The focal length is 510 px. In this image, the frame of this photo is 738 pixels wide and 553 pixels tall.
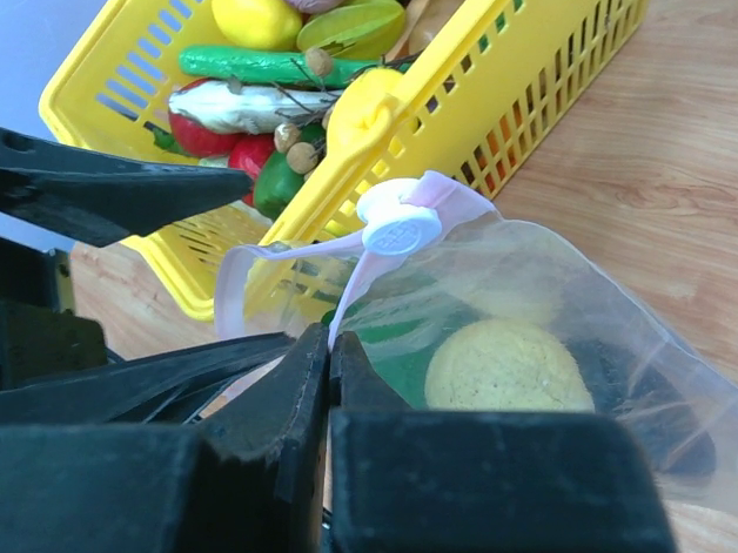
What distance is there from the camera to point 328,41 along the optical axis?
0.426m

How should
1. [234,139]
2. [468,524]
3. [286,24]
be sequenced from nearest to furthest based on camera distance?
[468,524]
[286,24]
[234,139]

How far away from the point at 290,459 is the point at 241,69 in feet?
1.456

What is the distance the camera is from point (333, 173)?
261 mm

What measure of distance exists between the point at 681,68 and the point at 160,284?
60.8 centimetres

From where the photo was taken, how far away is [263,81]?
17.46 inches

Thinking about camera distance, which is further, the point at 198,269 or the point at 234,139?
the point at 234,139

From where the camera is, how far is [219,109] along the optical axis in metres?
0.406

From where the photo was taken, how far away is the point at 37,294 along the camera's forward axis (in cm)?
19.3

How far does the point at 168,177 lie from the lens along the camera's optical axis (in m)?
0.182

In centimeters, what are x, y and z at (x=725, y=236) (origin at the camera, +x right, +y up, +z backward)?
(27.4, 3.1, -39.4)

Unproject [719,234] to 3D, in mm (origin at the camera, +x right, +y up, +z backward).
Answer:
(271, 33, -396)

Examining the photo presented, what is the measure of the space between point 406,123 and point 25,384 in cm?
21.5

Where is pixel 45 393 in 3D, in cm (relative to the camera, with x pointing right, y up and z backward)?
(-8.9, -3.2, -13.5)

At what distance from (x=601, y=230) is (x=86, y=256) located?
0.680 meters

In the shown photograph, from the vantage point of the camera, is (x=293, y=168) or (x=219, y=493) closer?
(x=219, y=493)

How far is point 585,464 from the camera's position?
0.032m

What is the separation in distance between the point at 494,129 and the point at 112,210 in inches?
11.17

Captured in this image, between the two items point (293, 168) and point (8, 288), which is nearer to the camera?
point (8, 288)

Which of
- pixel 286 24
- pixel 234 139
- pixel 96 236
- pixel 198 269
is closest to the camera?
pixel 96 236

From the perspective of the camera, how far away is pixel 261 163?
0.451m

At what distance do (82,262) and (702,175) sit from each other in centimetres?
76.1

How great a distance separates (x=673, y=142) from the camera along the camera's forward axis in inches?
16.89
